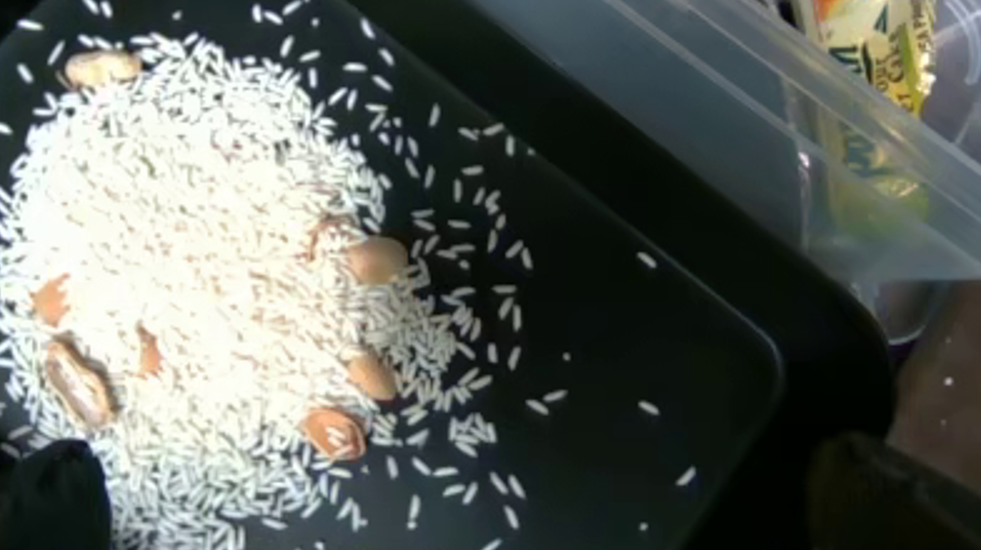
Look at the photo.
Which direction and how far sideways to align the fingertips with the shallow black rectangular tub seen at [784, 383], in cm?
About 10.0cm to the right.
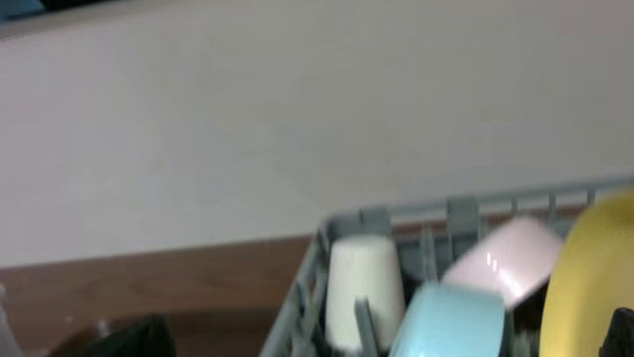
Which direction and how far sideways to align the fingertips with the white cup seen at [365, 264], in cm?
About 1.4cm to the left.
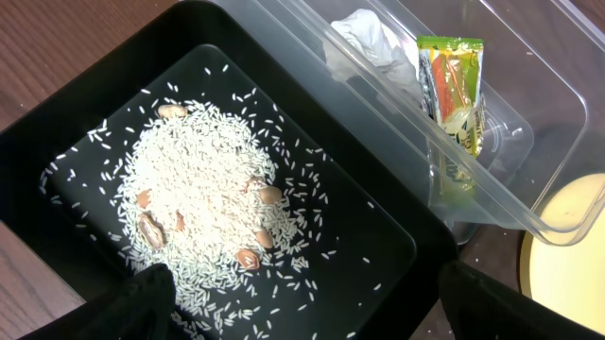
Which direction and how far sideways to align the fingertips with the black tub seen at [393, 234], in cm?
About 7.2cm to the right.
